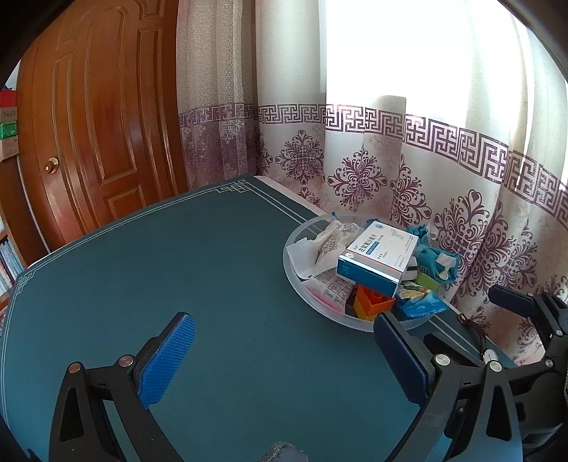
The z-distance from the camera to the surface at (190, 246) is 32.7 cm.
Comparing the surface at (160, 148) and the surface at (173, 284), the smaller distance from the camera belongs to the surface at (173, 284).
In camera coordinates, the surface at (397, 218) has a depth of 32.5 cm.
Going straight from the surface at (255, 422) to the surface at (397, 218) covers 34.2 cm.
